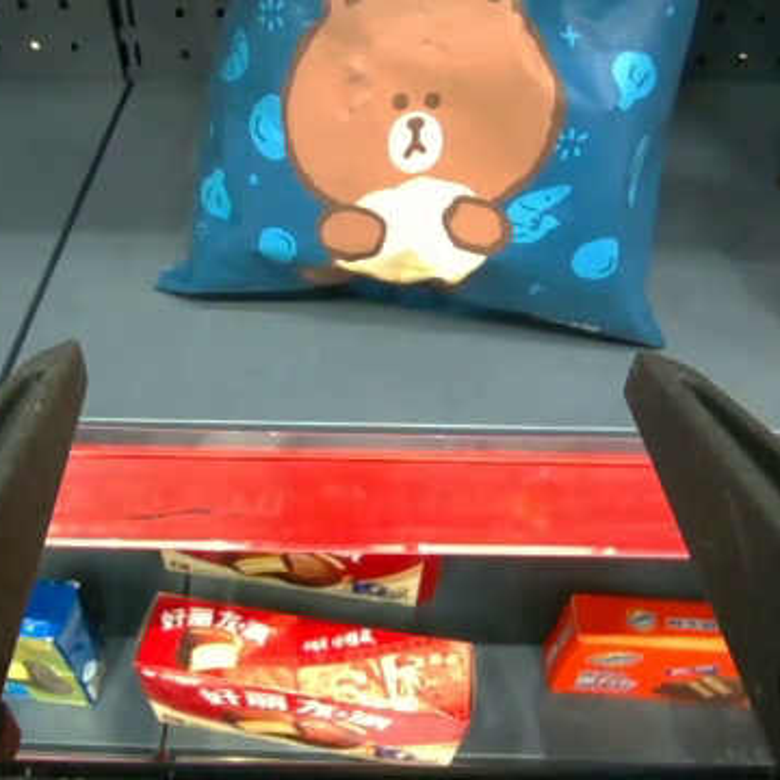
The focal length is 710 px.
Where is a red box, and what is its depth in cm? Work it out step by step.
Location: (345, 690)
Edge pixels: (136, 655), (472, 709)
Span in the image = sqrt((472 - 136)**2 + (709 - 655)**2) = 340 px
Actual span ~ 25.3 cm
Distance from the camera = focal length * actual span / span in the image = 710 * 25.3 / 340 = 52.8 cm
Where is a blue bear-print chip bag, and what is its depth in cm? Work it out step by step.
Location: (436, 133)
Edge pixels: (209, 122), (659, 171)
Span in the image = sqrt((659 - 209)**2 + (171 - 122)**2) = 453 px
Actual span ~ 16.3 cm
Distance from the camera = focal length * actual span / span in the image = 710 * 16.3 / 453 = 25.5 cm
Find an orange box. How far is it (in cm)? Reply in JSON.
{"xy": [633, 648], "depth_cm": 58.5}
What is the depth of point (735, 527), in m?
0.090
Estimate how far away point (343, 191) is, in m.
0.248
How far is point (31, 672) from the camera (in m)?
0.577
